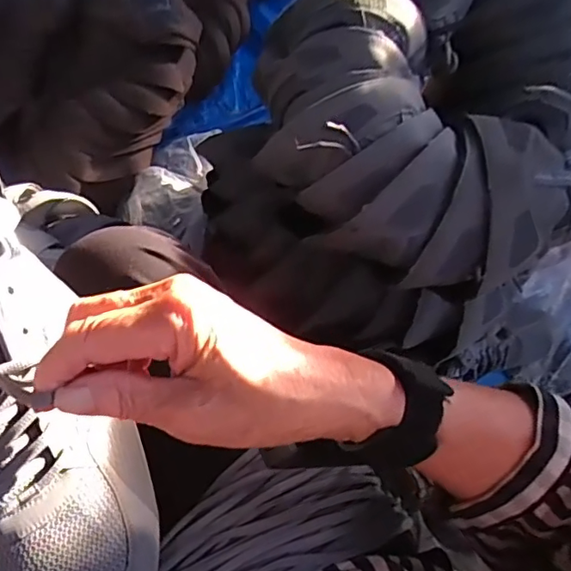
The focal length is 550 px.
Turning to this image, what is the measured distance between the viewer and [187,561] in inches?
12.10

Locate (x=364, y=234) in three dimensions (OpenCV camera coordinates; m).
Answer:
(0.065, -0.042, 0.485)

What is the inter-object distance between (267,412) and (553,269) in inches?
26.78

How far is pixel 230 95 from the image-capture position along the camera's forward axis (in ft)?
3.399

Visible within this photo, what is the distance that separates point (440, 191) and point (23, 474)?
379mm

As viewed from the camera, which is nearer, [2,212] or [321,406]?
[321,406]

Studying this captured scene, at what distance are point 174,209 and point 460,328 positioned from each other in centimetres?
47.1

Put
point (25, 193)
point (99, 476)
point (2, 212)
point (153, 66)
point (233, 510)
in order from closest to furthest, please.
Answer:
point (99, 476) → point (233, 510) → point (2, 212) → point (25, 193) → point (153, 66)

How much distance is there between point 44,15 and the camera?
2.786 ft

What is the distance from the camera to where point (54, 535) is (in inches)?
10.28

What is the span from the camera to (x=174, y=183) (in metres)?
0.864

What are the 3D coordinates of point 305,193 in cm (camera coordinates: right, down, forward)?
(1.7, -8.4, 52.7)

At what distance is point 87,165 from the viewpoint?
81.2 centimetres

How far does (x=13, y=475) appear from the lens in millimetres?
261

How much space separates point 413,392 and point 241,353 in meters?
0.083

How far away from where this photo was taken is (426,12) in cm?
57.5

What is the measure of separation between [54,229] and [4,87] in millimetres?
345

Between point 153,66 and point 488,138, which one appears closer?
point 488,138

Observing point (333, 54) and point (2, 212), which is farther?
point (333, 54)

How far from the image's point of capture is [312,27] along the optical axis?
1.857 ft

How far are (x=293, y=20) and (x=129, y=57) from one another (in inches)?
12.90

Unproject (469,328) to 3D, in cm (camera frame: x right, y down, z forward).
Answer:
(19.3, 4.7, 60.2)

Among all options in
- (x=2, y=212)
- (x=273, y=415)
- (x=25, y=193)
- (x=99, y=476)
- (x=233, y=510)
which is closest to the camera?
(x=273, y=415)
